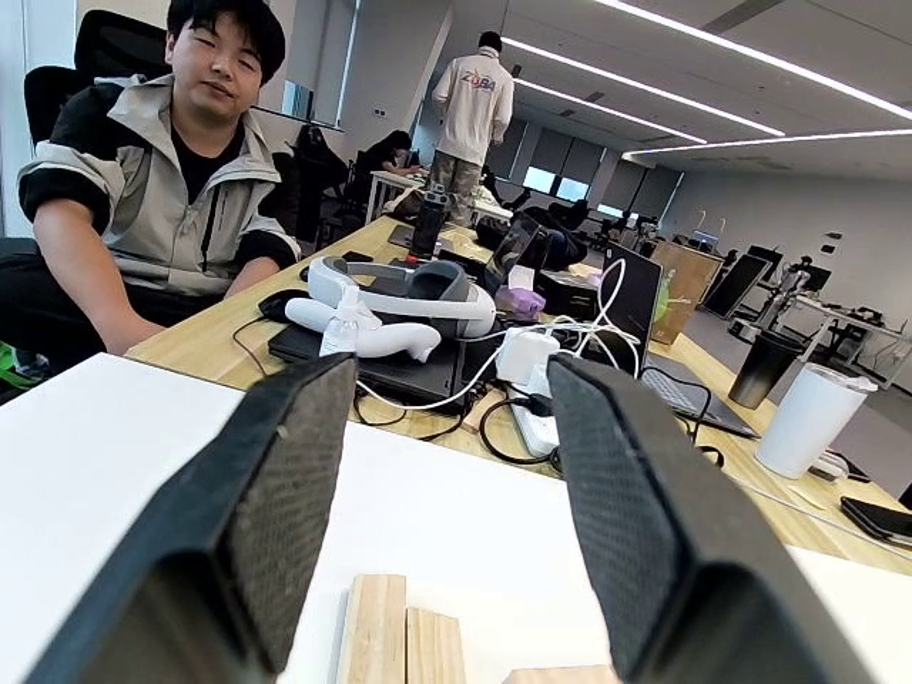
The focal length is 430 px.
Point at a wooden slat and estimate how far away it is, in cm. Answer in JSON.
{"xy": [372, 659], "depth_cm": 24.2}
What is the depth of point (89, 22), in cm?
91.3
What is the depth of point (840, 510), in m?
0.646
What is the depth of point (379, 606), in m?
0.271
